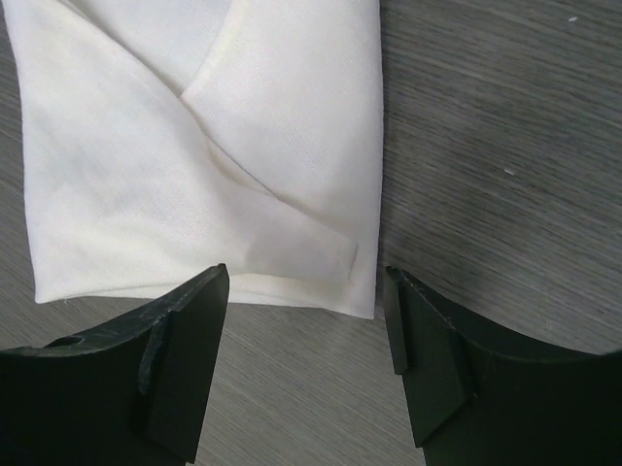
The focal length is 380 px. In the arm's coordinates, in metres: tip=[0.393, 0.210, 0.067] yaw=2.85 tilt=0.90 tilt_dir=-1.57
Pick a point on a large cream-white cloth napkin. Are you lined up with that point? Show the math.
Large cream-white cloth napkin: pixel (204, 133)
Going straight down, the gripper lands at: (334, 267)
Offset right in the picture ≈ -0.078 m
Offset up in the picture ≈ 0.072 m
Picture right, in the arm's axes = (cos(yaw), sin(yaw)) = (cos(2.85), sin(2.85)) = (-0.958, 0.287)
Picture up, in the arm's axes = (-sin(yaw), cos(yaw)) = (-0.287, -0.958)
Move = offset right × picture right + offset up × picture up = -0.078 × (-0.958, 0.287) + 0.072 × (-0.287, -0.958) = (0.054, -0.091) m
New position = tip + move = (0.393, 0.210) + (0.054, -0.091) = (0.447, 0.119) m
Length of the move = √(0.054² + (-0.091)²) = 0.106 m
Lined up (within 0.02 m)? 0.106 ≥ 0.02, so no
